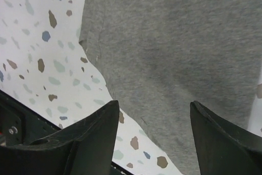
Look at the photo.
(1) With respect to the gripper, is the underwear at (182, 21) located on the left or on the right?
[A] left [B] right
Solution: B
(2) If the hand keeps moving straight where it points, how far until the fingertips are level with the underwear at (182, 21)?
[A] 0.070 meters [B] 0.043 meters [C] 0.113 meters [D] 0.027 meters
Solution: A
